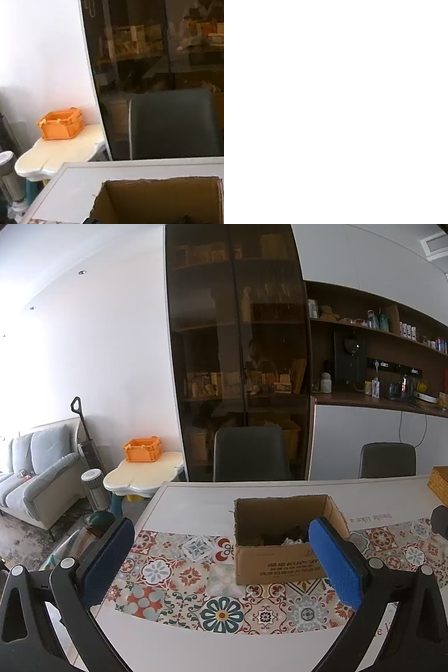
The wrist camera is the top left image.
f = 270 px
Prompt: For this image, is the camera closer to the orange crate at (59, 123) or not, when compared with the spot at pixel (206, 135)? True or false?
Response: False

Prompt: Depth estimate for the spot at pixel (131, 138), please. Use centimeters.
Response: 115.4 cm

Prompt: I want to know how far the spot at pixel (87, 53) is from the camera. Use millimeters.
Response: 1391 mm

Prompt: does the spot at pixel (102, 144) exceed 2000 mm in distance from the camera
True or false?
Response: False

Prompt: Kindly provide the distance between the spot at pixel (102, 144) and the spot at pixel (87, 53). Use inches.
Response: 21.9 in

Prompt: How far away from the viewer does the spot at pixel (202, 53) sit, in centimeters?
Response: 125.6 cm

